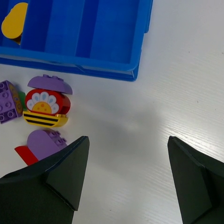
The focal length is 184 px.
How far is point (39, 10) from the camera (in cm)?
28.9
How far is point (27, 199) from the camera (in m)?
0.061
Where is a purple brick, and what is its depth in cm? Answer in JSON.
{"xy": [5, 100], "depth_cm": 28.6}
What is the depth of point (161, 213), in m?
0.297
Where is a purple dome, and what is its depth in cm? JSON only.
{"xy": [44, 141], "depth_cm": 28.6}
